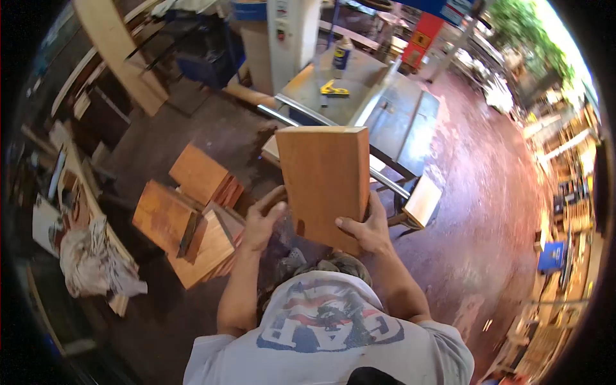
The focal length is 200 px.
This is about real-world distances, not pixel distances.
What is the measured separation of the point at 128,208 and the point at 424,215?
288.1 centimetres

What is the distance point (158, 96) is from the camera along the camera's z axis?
1.46 m

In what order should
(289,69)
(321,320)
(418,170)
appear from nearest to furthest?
(321,320)
(418,170)
(289,69)

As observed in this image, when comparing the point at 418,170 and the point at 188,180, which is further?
the point at 188,180

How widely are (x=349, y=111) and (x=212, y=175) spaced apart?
58.4cm

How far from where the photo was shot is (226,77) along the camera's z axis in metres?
1.46

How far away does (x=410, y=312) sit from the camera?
32.4cm

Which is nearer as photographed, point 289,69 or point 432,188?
point 289,69

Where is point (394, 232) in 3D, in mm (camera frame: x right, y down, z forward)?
(657, 331, 1383)

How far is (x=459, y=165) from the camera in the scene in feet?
5.41

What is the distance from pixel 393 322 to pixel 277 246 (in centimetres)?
117.8

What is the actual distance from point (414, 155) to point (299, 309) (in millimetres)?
634

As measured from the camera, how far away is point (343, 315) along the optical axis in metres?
0.27

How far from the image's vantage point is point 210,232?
64.8 cm

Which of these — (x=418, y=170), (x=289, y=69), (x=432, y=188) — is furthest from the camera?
(x=432, y=188)

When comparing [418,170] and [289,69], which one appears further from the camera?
[289,69]

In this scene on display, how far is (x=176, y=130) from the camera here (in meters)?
1.56

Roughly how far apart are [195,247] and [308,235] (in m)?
0.46

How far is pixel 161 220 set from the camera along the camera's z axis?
56.2cm

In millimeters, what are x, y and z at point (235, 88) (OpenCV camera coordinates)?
(-646, -886, 1506)

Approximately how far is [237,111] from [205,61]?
2.115 ft

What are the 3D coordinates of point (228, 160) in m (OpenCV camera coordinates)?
(-0.663, -0.239, 1.541)

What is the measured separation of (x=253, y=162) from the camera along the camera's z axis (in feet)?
5.13
